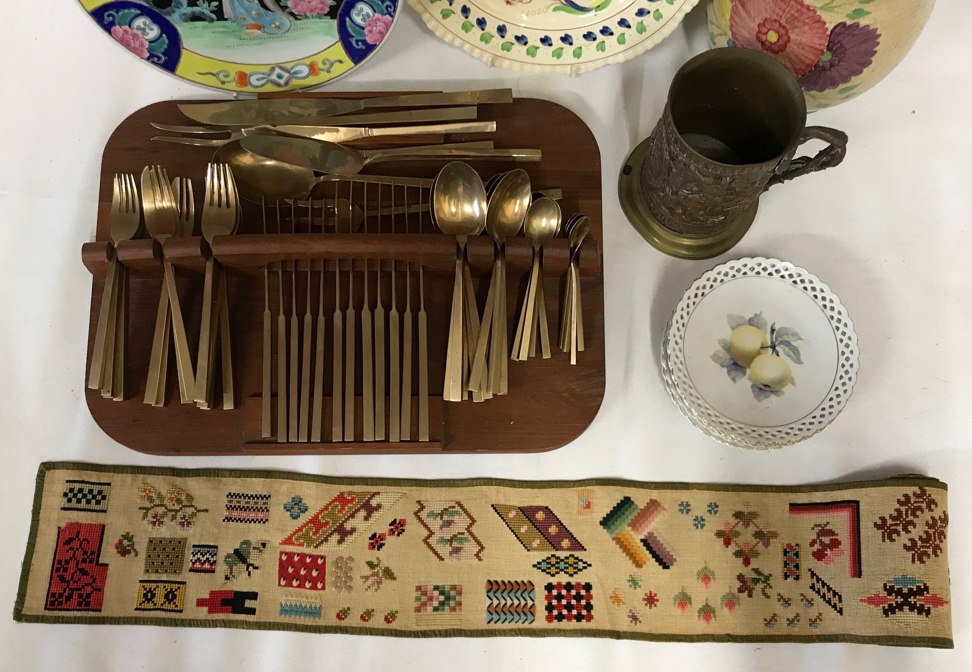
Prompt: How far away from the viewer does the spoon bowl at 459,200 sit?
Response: Estimated at 63.6 centimeters.

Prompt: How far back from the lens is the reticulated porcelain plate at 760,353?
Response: Depth: 65.9 centimeters.

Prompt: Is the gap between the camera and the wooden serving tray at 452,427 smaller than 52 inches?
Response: yes

